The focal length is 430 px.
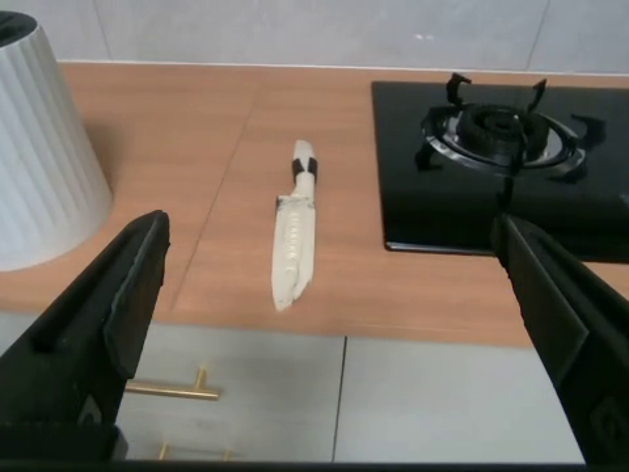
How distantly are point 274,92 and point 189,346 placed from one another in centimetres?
47.0

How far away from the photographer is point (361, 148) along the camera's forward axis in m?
0.570

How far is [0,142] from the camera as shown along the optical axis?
32.5 centimetres

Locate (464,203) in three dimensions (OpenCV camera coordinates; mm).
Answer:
(165, -36, 478)

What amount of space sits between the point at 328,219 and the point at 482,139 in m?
0.248

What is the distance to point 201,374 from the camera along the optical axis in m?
0.423

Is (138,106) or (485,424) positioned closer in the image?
(485,424)

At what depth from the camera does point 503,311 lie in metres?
0.371

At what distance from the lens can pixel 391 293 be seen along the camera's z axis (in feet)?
1.263

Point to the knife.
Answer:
[295,226]

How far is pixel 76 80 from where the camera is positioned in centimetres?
73.0

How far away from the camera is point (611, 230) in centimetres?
45.1

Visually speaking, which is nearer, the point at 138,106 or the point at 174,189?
the point at 174,189

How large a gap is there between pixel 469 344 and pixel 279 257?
0.587 feet

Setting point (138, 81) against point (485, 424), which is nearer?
point (485, 424)

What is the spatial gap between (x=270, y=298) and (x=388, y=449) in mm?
313

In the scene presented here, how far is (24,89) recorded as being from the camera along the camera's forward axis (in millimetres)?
331

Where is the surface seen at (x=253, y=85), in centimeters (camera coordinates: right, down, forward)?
(-10.5, -25.6, 72.3)
